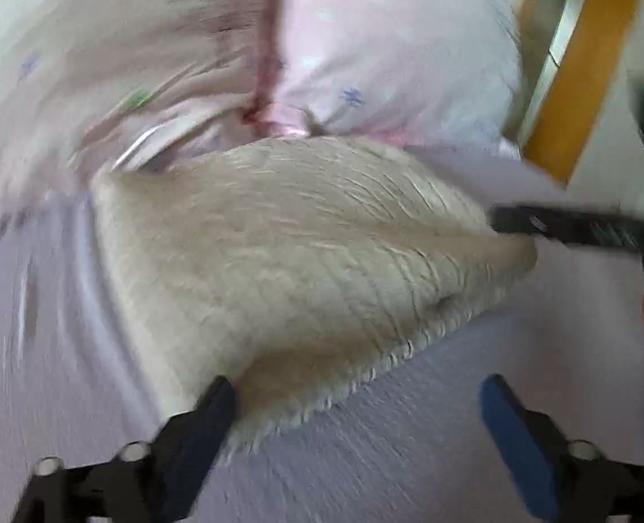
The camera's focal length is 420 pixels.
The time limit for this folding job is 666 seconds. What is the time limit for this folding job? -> The time limit is 666 seconds.
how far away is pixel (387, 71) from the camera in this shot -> 411 millimetres.
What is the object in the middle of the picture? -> A cream, textured piece of fabric
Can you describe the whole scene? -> A cream, textured cloth lies on a bed covered with a lilac sheet, with pale pink pillows behind it. Dark gripper fingers reach in from the bottom corners, and another dark object at the right touches or nearly touches the cloth. A strip of orange-brown material is visible at the upper right.
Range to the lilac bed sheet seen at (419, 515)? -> 133 millimetres.
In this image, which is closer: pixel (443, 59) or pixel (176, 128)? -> Pixel (176, 128).
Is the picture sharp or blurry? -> Somewhat blurry
